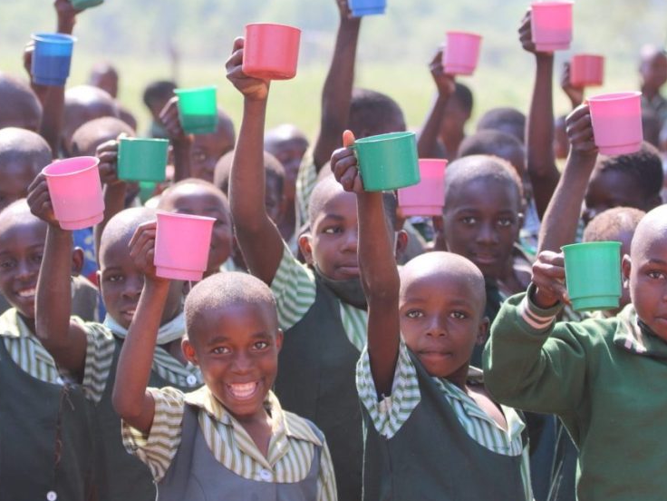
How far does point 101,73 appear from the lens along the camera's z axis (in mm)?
21477

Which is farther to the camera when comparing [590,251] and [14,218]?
[14,218]

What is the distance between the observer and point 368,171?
6.66 meters

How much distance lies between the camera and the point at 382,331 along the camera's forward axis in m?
7.20

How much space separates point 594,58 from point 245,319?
5.54m

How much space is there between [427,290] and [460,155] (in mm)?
5327

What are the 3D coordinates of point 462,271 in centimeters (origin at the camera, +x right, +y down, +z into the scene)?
(38, 6, 770)

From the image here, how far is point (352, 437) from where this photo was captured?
8.52 m

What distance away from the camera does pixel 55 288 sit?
7573 mm

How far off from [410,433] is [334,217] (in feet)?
3.94

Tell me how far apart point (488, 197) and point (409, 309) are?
1990 millimetres

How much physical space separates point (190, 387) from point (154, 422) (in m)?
1.38

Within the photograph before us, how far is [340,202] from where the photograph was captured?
838 cm

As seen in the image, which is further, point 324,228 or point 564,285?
point 324,228

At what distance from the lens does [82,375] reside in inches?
328

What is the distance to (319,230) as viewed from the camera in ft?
27.9

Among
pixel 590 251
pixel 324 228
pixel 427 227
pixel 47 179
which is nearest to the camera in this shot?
pixel 590 251

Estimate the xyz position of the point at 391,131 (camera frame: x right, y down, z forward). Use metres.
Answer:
(0.27, -0.56, 12.24)

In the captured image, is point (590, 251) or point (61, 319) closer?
point (590, 251)

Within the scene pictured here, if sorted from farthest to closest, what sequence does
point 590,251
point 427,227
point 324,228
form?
point 427,227, point 324,228, point 590,251

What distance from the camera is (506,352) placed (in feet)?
21.8

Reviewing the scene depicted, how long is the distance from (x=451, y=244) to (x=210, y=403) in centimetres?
265

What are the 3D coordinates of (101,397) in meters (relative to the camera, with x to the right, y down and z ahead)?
(-0.75, 0.47, 8.37)
